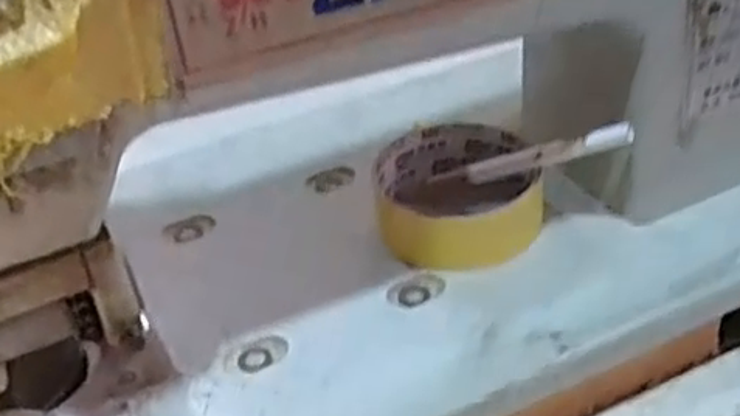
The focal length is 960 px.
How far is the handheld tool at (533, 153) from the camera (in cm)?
44.9
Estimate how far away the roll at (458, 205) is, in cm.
46.3
